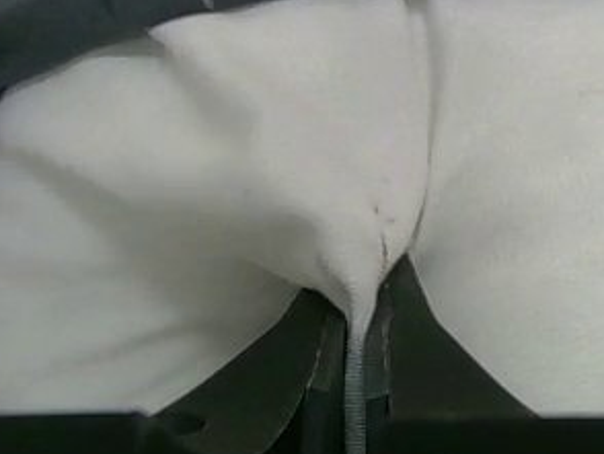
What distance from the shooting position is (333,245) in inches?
5.24

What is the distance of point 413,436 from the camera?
0.113ft

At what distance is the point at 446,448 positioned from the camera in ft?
0.110

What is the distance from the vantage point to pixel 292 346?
0.100 meters

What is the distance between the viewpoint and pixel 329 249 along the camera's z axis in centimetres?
13.3

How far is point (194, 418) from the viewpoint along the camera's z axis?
7.9 centimetres

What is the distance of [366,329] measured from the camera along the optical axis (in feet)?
0.344

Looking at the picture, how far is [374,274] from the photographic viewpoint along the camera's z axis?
128mm
